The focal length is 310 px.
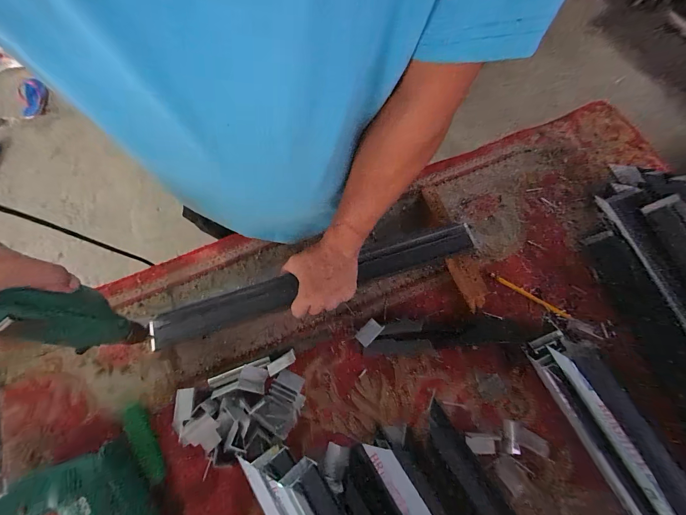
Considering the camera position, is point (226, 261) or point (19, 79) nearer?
point (226, 261)

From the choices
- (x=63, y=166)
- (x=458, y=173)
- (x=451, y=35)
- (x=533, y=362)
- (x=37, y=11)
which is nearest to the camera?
(x=37, y=11)

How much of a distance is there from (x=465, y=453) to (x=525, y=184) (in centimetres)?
49.3

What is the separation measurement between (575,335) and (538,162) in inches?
13.43

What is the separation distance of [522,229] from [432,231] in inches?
7.05

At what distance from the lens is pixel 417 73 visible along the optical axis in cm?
24.1

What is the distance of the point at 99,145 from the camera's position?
148.2 cm

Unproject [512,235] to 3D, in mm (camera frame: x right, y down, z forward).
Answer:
(313, -40, 576)

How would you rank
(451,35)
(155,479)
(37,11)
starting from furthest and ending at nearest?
1. (155,479)
2. (451,35)
3. (37,11)

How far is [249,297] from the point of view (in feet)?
1.737

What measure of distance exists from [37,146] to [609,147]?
2.235m

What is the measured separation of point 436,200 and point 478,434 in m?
0.376

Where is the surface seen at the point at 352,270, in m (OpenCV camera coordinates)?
(0.014, 0.019, 0.464)

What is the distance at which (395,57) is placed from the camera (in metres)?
0.221

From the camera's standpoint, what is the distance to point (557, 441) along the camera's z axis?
46.2 centimetres

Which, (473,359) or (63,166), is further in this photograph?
(63,166)

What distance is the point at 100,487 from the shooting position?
1.281 ft

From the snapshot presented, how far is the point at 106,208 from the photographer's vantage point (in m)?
1.450

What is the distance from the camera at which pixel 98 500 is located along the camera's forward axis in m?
0.383

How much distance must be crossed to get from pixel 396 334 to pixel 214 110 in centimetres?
41.5

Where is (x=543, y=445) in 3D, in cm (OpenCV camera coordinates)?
(29.5, 27.7, 46.2)

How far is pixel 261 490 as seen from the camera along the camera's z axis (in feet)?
1.310

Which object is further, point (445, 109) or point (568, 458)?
point (568, 458)
